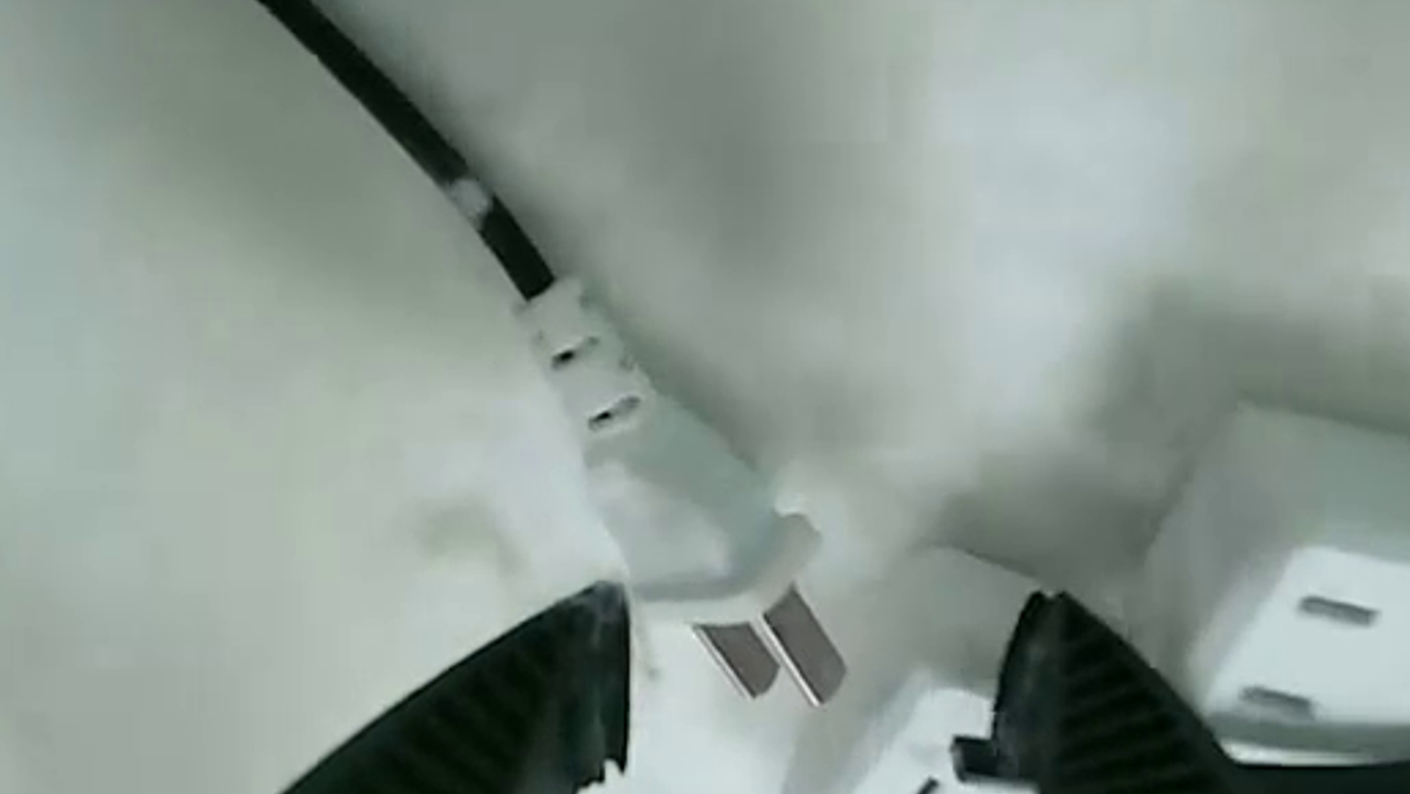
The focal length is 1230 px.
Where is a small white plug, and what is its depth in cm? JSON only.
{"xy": [713, 557], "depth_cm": 13.4}
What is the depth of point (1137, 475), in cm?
13.4
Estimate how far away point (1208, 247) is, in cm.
11.8
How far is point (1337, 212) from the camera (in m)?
0.114
